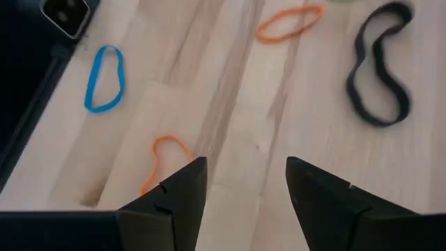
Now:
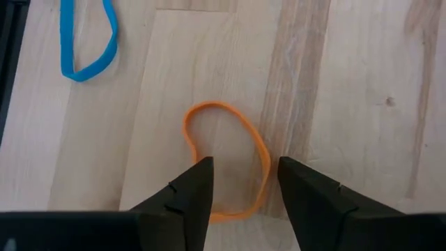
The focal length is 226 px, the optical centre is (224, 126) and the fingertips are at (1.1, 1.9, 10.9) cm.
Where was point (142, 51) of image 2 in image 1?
[135, 102]
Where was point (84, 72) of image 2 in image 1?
[98, 108]
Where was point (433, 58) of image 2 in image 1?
[278, 128]
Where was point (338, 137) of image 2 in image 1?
[231, 165]
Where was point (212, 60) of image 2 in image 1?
[174, 112]
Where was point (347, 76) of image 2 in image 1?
[240, 132]
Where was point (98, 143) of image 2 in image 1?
[97, 150]
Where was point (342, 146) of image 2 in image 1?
[233, 170]
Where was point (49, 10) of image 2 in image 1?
[82, 64]
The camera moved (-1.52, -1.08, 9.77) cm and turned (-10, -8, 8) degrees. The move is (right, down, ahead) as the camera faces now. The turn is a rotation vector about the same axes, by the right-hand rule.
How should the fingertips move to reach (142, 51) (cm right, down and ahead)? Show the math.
In image 1: (135, 102)
Lens distortion: small
Without the rotation = (135, 102) rotated by (10, 8, -8) degrees = (163, 74)
Parallax in y = 74 - 51 = 23 px
Pixels from centre = 74 - 126 = -52 px
Depth = (focal length * move down - pixels from centre * move ahead) / parallax = (226 * (-1.08) - (-52) * 9.77) / 23 = (-244.08 - (-508.04)) / 23 = 263.96 / 23 = 11.5 cm
Right of the camera = (x - centre x) * depth / focal length = (142 - 224) * 11.5 / 226 = -4.2 cm
Down from the camera = (y - centre y) * depth / focal length = (51 - 126) * 11.5 / 226 = -3.8 cm
From the fingertips = (right, down, depth) - fingertips = (-4.2, -3.8, 11.5) - (1.1, 1.9, 10.9) = (-5.3, -5.7, 0.6) cm
Between the fingers? no
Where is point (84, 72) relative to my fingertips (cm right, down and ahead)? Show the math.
In image 1: (98, 108)
Lens distortion: small
Without the rotation = (98, 108) rotated by (10, 8, -8) degrees = (130, 85)
Parallax in x = 130 - 84 = 46 px
Pixels from centre = 130 - 224 = -94 px
Depth = (focal length * move right - pixels from centre * move ahead) / parallax = (226 * (-1.52) - (-94) * 9.77) / 46 = (-343.52 - (-918.38)) / 46 = 574.86 / 46 = 12.5 cm
Right of the camera = (x - centre x) * depth / focal length = (84 - 224) * 12.5 / 226 = -7.7 cm
Down from the camera = (y - centre y) * depth / focal length = (72 - 126) * 12.5 / 226 = -3.0 cm
From the fingertips = (right, down, depth) - fingertips = (-7.7, -3.0, 12.5) - (1.1, 1.9, 10.9) = (-8.8, -4.9, 1.6) cm
Between the fingers? no
